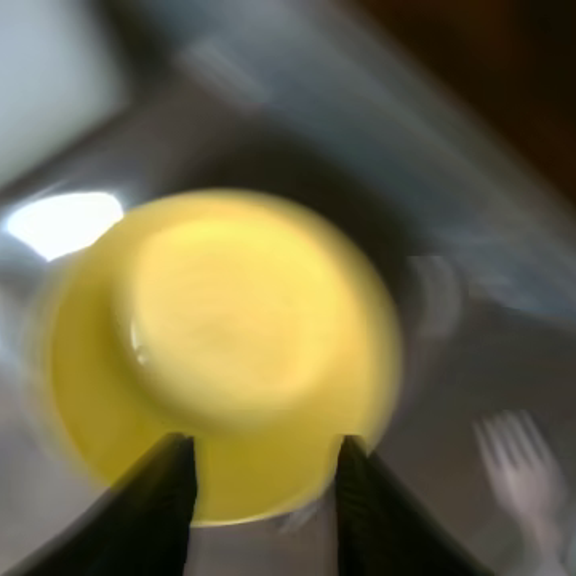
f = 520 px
gripper needs to avoid the white fork at (528, 482) — move left or right?
=> Left
Locate the yellow bowl at (223, 335) first; is the white fork at (528, 482) on its left or right side in the image?
=> Right
vertically in the picture, does the white fork at (528, 482) go down or up to reach the yellow bowl at (223, 335)?
=> Up
